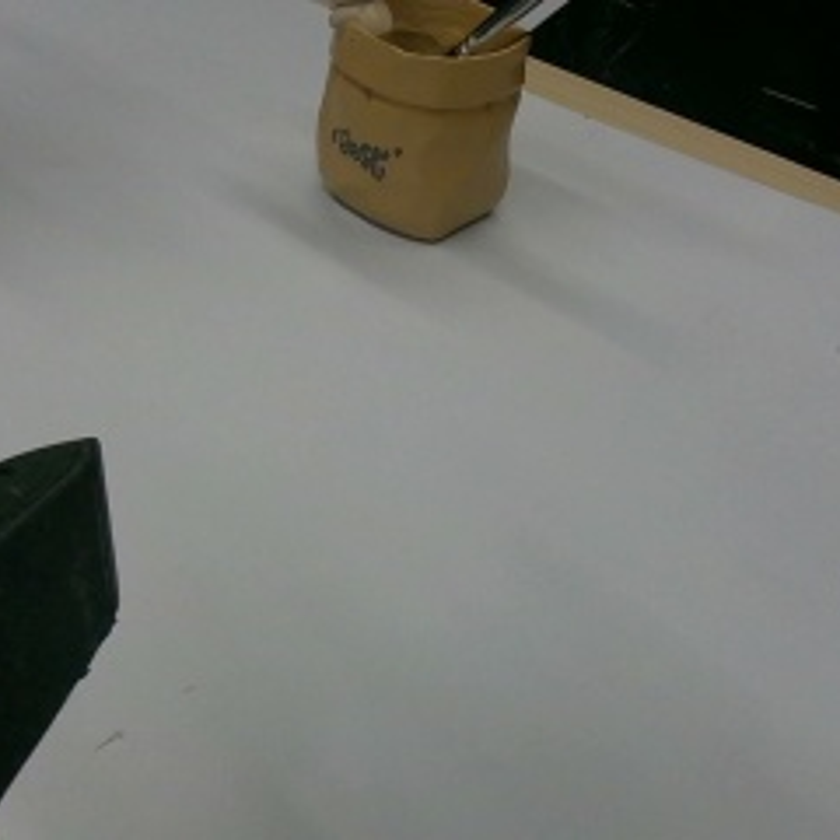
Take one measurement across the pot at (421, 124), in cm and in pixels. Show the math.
Actual size: about 7.5 cm
Opposite edges: (324, 99), (507, 130)
Apparent size = sqrt((507 - 324)^2 + (130 - 99)^2) = 186 px
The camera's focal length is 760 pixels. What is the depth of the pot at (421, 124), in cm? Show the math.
Depth = focal length * actual size / apparent size = 760 * 7.5 / 186 = 30.6 cm
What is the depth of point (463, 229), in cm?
33.2
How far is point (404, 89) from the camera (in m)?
0.277
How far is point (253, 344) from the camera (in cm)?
26.5
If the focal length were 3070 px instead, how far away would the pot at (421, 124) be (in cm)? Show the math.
Depth = focal length * actual size / apparent size = 3070 * 7.5 / 186 = 123.8 cm
